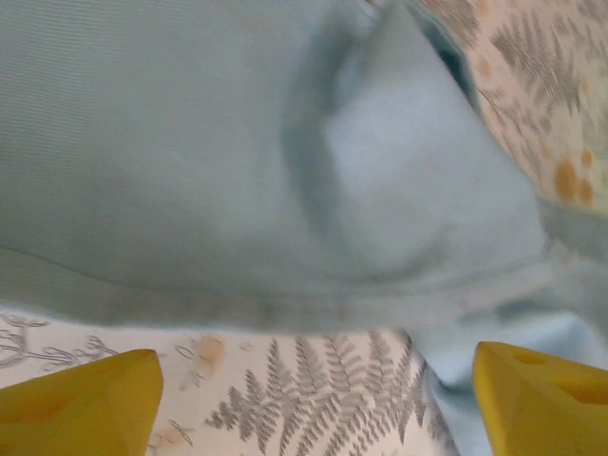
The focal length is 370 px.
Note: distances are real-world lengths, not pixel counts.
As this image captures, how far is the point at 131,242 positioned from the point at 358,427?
0.18 meters

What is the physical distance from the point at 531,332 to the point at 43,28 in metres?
0.31

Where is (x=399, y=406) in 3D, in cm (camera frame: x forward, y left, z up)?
(25.1, -6.3, -12.1)

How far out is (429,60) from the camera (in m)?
0.20

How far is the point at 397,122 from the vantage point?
19.8cm

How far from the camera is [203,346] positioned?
0.19 meters

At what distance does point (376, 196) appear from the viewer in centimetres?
20.8

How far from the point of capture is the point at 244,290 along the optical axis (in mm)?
200

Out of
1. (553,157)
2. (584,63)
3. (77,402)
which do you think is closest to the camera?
(77,402)

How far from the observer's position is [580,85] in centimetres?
40.4

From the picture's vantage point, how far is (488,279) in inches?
8.71

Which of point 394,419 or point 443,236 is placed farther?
point 394,419

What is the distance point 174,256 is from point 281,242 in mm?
60

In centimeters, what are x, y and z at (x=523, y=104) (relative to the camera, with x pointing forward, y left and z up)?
(34.6, -20.5, 11.8)

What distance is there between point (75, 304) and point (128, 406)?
103 mm

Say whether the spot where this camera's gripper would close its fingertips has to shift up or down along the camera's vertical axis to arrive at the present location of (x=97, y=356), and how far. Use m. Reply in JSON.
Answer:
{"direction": "down", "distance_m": 0.023}

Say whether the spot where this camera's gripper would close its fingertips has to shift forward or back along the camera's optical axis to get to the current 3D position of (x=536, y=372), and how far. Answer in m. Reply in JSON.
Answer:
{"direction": "back", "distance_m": 0.021}

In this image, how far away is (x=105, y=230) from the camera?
0.557 ft

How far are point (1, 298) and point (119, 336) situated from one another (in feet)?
0.16

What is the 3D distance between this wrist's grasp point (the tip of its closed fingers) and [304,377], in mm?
134

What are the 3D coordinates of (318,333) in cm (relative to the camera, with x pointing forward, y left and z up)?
(21.1, -0.7, -6.0)

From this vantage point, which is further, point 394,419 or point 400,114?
point 394,419

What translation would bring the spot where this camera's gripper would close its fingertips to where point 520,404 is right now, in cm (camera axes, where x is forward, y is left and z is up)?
(-2.0, -4.1, -0.1)

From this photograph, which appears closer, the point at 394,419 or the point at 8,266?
the point at 8,266

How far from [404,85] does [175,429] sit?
0.692ft

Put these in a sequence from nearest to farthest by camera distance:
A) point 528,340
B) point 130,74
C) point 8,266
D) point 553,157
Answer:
point 8,266 < point 130,74 < point 528,340 < point 553,157

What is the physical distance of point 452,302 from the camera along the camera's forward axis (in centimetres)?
21.5
